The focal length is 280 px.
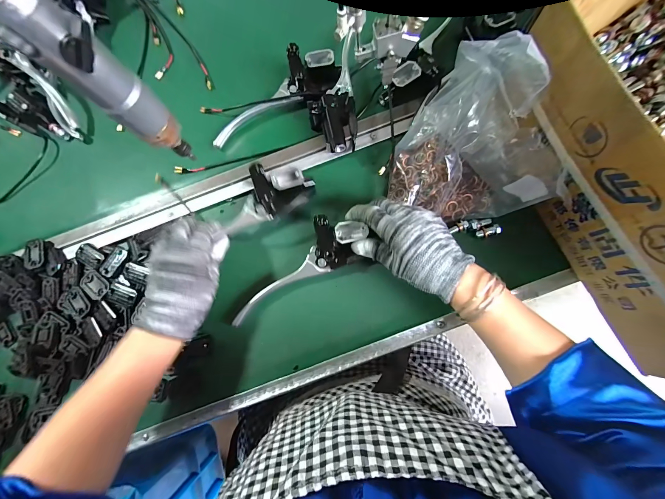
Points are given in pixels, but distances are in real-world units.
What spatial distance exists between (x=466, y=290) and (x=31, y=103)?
2.141 ft

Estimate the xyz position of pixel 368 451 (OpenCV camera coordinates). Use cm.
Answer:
(2.5, 13.9, 19.5)

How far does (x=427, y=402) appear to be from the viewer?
345mm

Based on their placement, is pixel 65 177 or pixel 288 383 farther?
pixel 65 177

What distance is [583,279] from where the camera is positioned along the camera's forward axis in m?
0.332

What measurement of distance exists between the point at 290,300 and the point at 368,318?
0.340 ft

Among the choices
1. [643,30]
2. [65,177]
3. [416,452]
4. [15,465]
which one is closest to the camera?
[416,452]

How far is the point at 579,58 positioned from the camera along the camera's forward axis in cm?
24.4

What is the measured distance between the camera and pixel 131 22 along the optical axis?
471mm

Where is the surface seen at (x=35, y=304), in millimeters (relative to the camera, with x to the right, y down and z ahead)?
(-393, 72, 375)

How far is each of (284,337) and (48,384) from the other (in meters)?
0.300

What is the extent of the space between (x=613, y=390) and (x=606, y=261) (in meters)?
0.126

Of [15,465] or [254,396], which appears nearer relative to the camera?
[15,465]

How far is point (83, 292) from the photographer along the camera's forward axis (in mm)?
377

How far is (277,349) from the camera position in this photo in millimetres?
361

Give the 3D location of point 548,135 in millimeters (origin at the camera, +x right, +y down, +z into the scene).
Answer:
(227, -119, 298)

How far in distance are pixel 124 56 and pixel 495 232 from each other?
24.42 inches

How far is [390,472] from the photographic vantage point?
0.179 meters

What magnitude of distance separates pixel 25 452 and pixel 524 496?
1.251 ft

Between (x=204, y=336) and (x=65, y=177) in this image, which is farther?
(x=65, y=177)

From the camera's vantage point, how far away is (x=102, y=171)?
467mm

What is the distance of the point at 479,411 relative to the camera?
0.412m

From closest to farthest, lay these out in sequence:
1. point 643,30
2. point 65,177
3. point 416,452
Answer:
point 416,452, point 643,30, point 65,177
